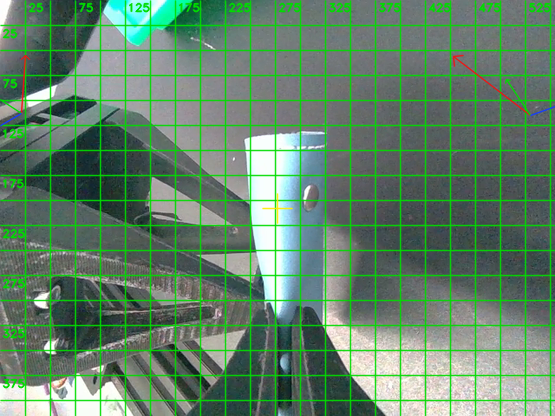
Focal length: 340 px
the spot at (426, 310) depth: 0.160 m
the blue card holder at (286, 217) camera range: 0.079 m
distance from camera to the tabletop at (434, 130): 0.167 m
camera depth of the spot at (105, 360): 0.111 m
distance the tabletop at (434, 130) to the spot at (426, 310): 0.088 m
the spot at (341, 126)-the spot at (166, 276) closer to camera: the spot at (166, 276)
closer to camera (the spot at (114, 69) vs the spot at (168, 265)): the spot at (168, 265)
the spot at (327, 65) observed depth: 0.209 m
